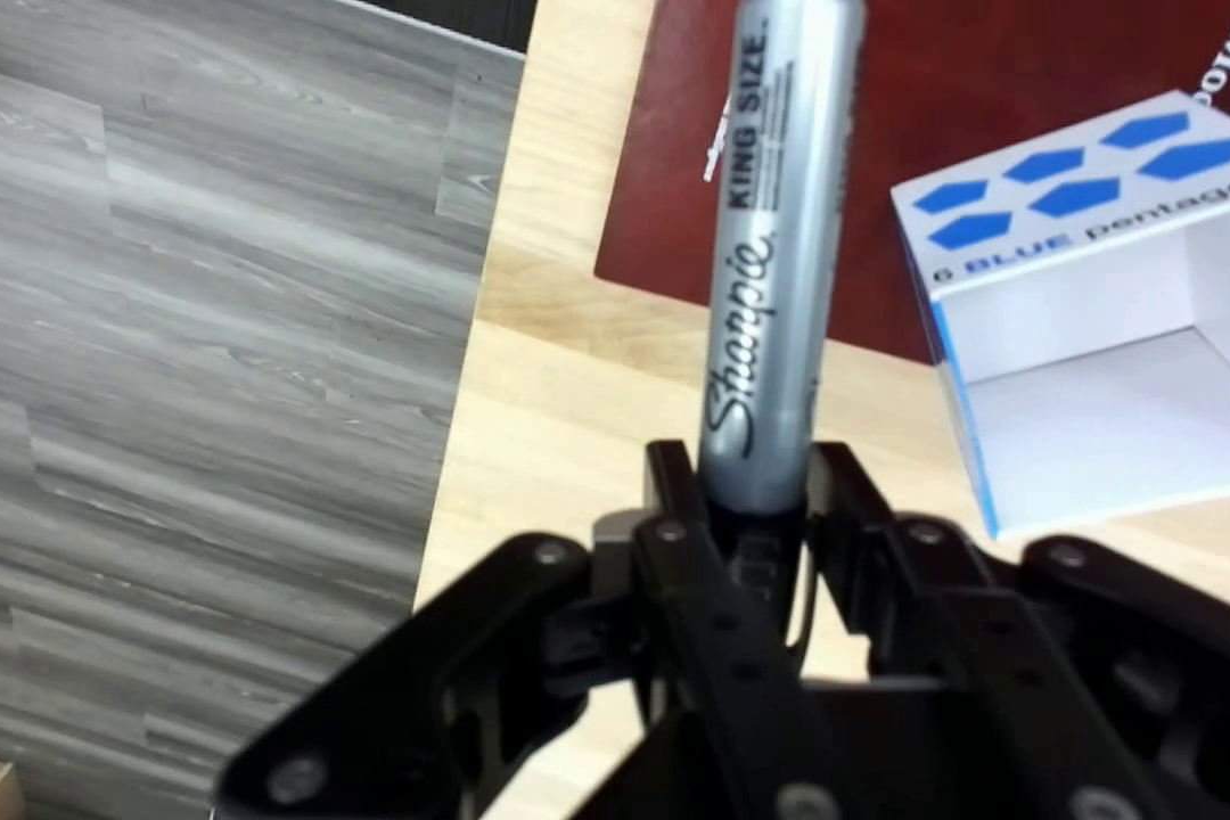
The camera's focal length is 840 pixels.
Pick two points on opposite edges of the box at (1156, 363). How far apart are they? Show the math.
Actual size ≈ 12.4 cm
Edge pixels: (1091, 119), (1193, 501)
Apparent size = √((1193 - 1091)² + (501 - 119)²) = 395 px
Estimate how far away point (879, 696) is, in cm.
9.5
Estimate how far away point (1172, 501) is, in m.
0.248
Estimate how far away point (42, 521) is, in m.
1.916
